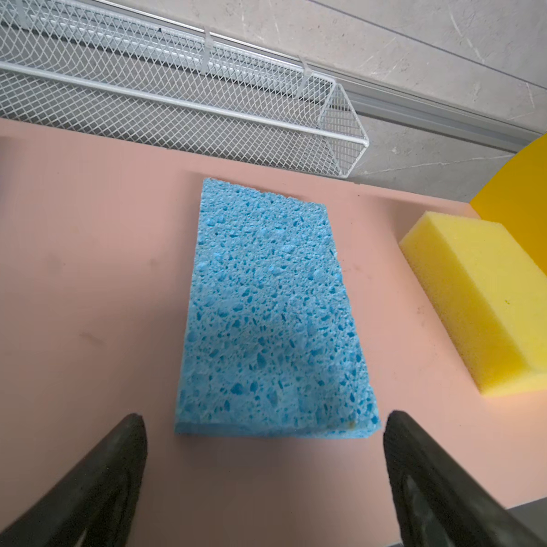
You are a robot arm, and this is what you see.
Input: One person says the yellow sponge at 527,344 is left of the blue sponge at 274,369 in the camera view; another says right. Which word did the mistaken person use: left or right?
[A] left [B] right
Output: [A]
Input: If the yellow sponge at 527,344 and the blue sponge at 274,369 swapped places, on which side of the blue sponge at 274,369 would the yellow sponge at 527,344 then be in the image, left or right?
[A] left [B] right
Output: [A]
